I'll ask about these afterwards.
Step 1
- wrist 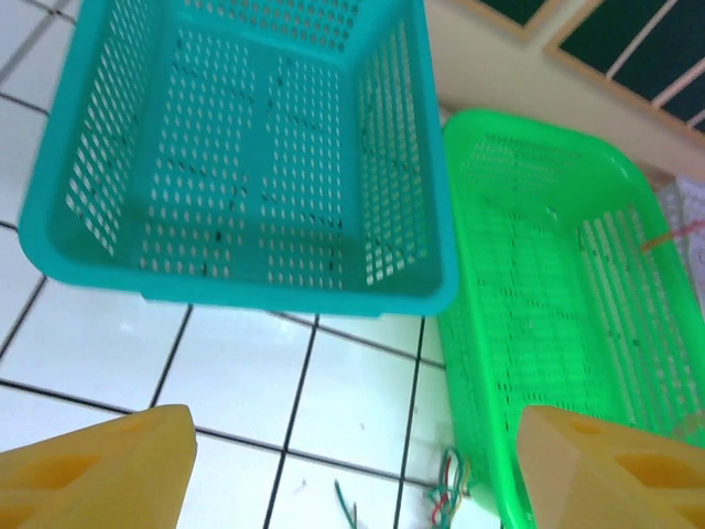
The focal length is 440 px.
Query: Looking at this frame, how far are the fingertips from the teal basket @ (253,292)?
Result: 6.6 inches.
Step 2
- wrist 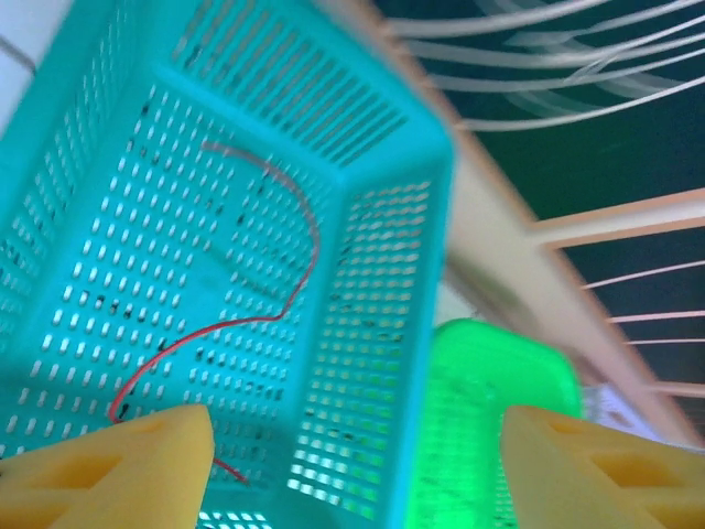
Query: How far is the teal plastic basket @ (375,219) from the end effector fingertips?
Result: 11.3 inches.
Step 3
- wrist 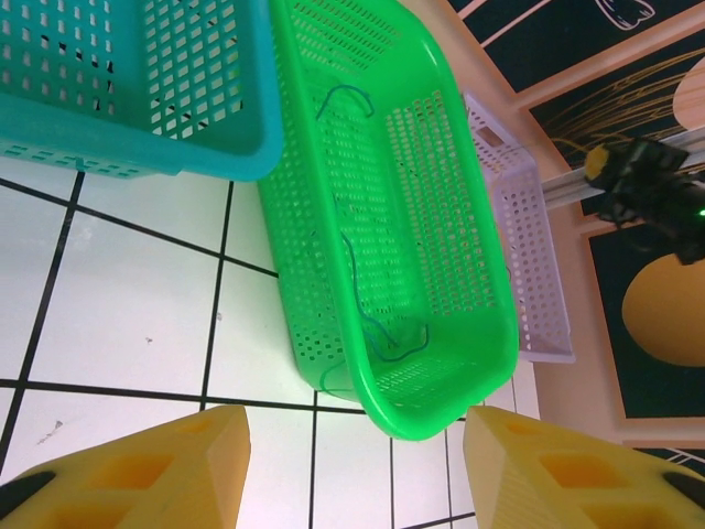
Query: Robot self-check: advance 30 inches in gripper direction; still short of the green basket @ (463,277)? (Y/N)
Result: N.
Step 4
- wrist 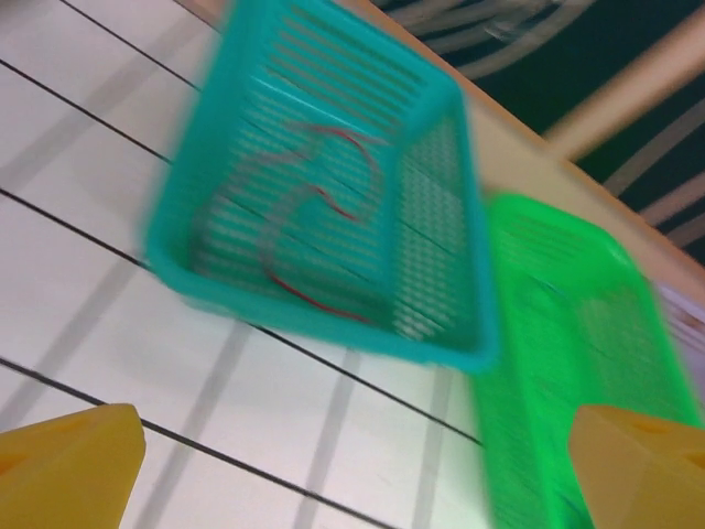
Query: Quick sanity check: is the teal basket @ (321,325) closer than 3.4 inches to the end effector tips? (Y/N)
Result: N.
